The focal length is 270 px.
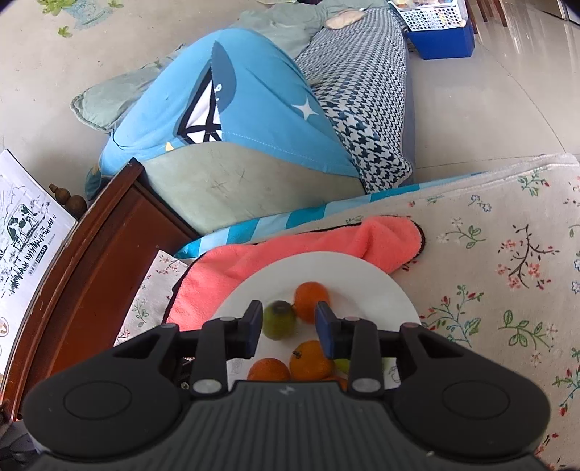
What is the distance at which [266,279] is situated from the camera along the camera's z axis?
24.7 cm

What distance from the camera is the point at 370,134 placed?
338 mm

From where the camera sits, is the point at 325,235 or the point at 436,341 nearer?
the point at 436,341

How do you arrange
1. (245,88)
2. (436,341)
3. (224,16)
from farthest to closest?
(224,16) > (245,88) > (436,341)

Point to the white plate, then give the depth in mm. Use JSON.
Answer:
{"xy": [366, 275], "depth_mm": 190}

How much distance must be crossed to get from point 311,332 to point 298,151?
18.1 centimetres

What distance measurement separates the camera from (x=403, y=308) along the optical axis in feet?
0.525

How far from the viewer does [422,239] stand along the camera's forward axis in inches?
7.82

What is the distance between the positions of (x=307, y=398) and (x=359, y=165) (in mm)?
339

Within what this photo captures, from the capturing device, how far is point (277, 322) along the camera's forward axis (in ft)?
0.635

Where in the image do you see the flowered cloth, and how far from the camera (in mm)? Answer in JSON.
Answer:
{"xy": [489, 290], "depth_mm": 147}

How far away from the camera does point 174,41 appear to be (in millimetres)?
816

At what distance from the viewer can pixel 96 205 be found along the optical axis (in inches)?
12.78

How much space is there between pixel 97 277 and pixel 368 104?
526mm

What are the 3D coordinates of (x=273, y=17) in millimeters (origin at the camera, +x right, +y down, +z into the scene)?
(-61, -1154, 1013)

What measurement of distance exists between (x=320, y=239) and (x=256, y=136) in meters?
0.128

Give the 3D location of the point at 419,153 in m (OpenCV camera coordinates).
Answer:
(0.425, -0.286, 0.749)

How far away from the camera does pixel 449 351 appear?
0.066 m

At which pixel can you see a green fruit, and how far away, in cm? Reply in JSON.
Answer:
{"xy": [278, 320], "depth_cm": 19.4}

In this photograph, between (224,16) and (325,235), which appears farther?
(224,16)

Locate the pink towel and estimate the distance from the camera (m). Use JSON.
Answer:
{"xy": [232, 275], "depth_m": 0.279}
